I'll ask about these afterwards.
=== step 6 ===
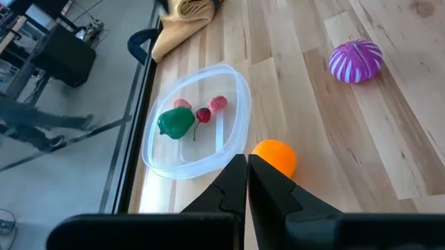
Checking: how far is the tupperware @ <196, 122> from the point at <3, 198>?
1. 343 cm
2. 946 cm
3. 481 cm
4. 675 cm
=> 1
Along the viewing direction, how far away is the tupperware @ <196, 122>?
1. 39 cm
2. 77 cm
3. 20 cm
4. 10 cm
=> 1
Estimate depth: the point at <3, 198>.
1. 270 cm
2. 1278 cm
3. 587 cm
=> 1
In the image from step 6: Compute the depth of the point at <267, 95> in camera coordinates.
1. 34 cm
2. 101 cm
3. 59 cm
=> 1
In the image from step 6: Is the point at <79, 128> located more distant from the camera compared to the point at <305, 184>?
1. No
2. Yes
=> 2
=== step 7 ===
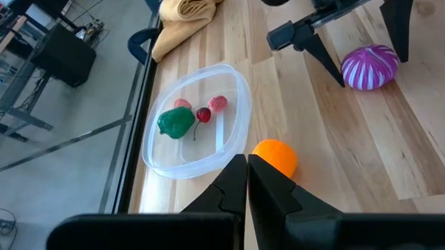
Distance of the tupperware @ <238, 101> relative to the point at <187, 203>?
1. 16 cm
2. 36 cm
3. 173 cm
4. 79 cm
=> 1
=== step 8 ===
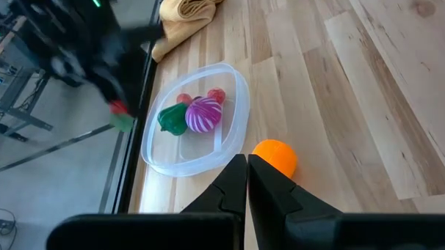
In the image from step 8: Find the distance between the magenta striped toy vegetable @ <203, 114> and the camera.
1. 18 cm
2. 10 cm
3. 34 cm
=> 3
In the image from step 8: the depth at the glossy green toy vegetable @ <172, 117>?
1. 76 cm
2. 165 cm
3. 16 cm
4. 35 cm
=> 4
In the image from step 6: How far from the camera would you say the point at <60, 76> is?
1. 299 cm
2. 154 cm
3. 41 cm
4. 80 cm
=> 1
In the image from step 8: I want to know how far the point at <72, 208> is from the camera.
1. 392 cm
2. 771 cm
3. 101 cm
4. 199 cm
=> 4
